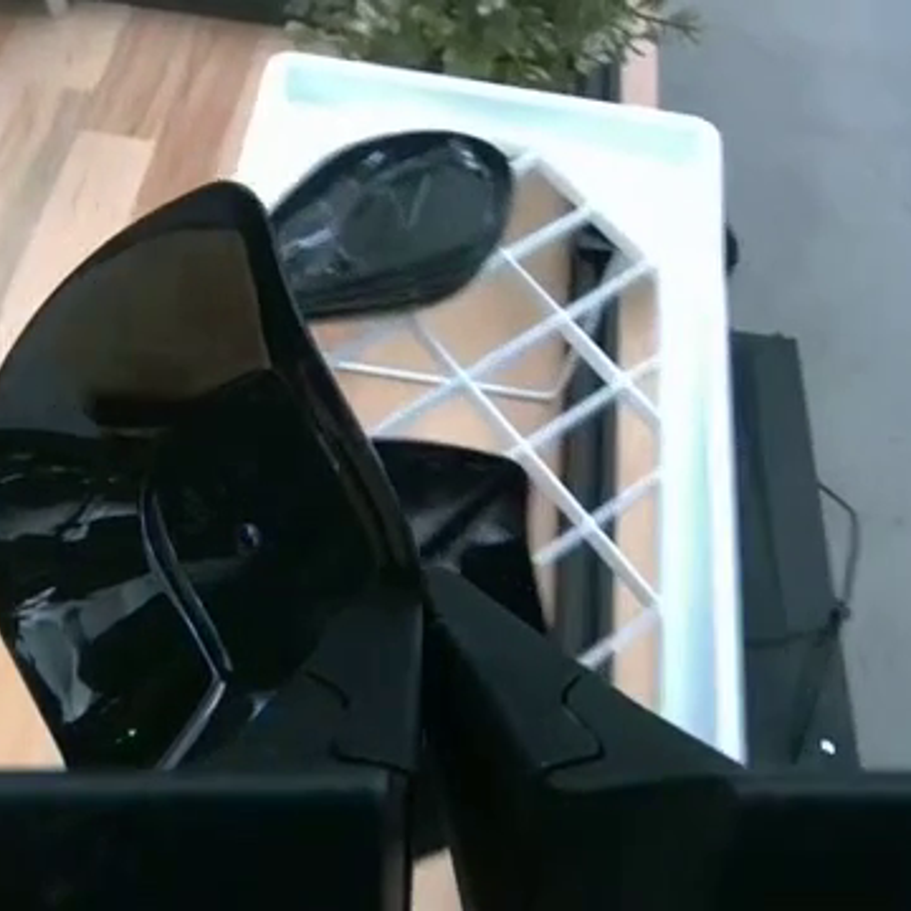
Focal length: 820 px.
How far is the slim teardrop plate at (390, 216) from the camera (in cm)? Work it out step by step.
Actual size ≈ 4.9 cm
Edge pixels: (380, 137), (414, 308)
Apparent size = √((414 - 380)² + (308 - 137)²) = 174 px
Depth = focal length × actual size / apparent size = 820 × 4.9 / 174 = 23.1 cm
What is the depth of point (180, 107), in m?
0.477
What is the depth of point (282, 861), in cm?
3.6
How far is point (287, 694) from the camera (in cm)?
7.0
